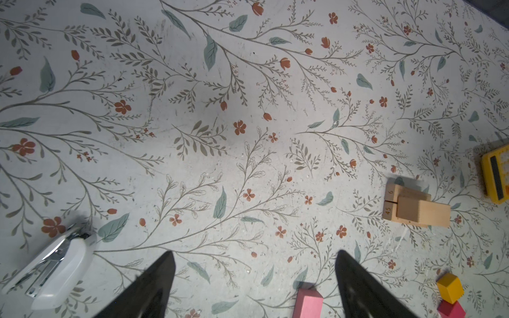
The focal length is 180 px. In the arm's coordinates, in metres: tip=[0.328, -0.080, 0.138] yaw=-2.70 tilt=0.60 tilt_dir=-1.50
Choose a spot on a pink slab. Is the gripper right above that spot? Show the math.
Pink slab: pixel (310, 299)
Going straight down, the gripper lands at: (227, 213)
Error right in the image ≈ 0.101 m
Error up in the image ≈ -0.102 m
Image right, in the arm's axes = (cos(yaw), sin(yaw)) = (cos(-2.70), sin(-2.70)) = (-0.904, -0.427)
Image up, in the arm's axes = (-sin(yaw), cos(yaw)) = (0.427, -0.904)
Move = error right · image right + error up · image up = 0.101 · (-0.904, -0.427) + (-0.102) · (0.427, -0.904) = (-0.135, 0.049) m
Goal = tip + move = (0.328, -0.080) + (-0.135, 0.049) = (0.193, -0.031) m
Distance to move = √((-0.135)² + 0.049²) = 0.144 m
Lined up (within 0.02 m)? 0.144 ≥ 0.02, so no
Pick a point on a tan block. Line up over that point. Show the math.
Tan block: pixel (425, 212)
Going straight down, the gripper lands at: (227, 213)
Error right in the image ≈ 0.258 m
Error up in the image ≈ -0.006 m
Image right, in the arm's axes = (cos(yaw), sin(yaw)) = (cos(-2.70), sin(-2.70)) = (-0.904, -0.427)
Image up, in the arm's axes = (-sin(yaw), cos(yaw)) = (0.427, -0.904)
Move = error right · image right + error up · image up = 0.258 · (-0.904, -0.427) + (-0.006) · (0.427, -0.904) = (-0.236, -0.105) m
Goal = tip + move = (0.328, -0.080) + (-0.236, -0.105) = (0.092, -0.185) m
Distance to move = √((-0.236)² + (-0.105)²) = 0.258 m
Lined up before the move (within 0.02 m)? 0.258 ≥ 0.02, so no
